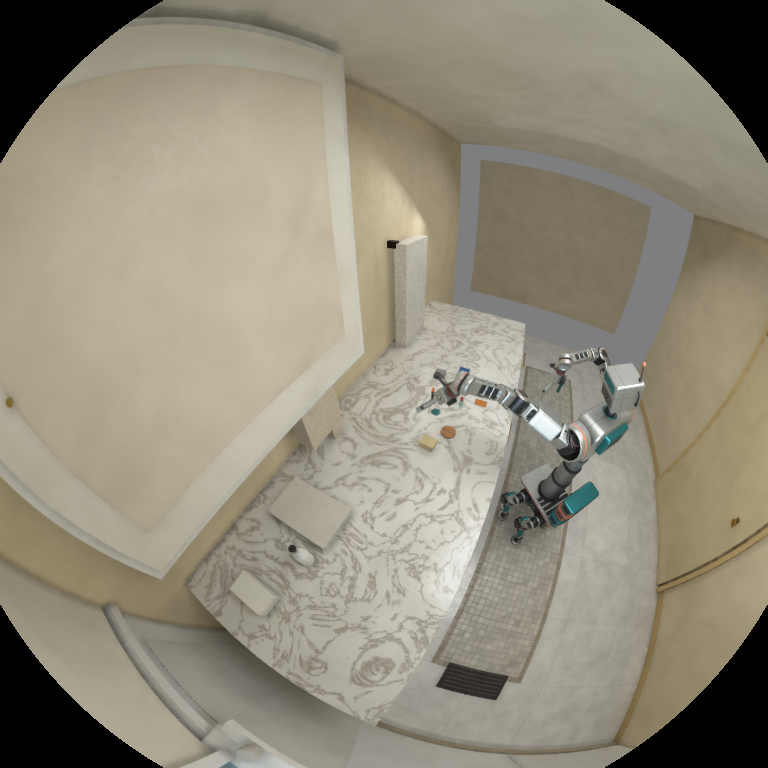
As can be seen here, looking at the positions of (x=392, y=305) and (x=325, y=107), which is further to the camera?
(x=392, y=305)

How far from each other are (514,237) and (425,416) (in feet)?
15.746

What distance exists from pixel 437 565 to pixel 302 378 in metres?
1.062

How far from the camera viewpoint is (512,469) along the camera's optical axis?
2.334 meters

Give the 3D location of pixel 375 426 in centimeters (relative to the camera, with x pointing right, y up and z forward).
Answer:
(-5.5, -27.5, 171.1)

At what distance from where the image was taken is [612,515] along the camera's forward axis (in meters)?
1.755

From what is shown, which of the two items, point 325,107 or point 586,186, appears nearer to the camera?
point 325,107

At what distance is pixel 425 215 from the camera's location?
224.6 cm

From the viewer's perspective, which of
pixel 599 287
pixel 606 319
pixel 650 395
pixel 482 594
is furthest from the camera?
pixel 606 319

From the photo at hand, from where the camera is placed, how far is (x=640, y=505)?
1727 millimetres

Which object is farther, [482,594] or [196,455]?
[482,594]

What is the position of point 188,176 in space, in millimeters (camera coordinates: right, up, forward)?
(-472, 501, 378)

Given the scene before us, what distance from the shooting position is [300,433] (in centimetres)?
139.2

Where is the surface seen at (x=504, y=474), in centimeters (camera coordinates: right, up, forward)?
(117.3, -88.1, 231.4)

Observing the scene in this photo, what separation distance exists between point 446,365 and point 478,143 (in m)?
3.102

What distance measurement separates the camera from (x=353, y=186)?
4.107 feet

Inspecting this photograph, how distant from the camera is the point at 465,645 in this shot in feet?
3.927

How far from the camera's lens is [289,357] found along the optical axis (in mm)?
964

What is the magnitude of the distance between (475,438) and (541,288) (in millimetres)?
4858

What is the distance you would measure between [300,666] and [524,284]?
6426mm

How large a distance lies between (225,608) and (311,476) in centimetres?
92.3

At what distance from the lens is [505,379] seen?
200.7 centimetres

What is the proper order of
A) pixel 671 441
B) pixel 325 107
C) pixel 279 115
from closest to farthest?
pixel 279 115 → pixel 325 107 → pixel 671 441
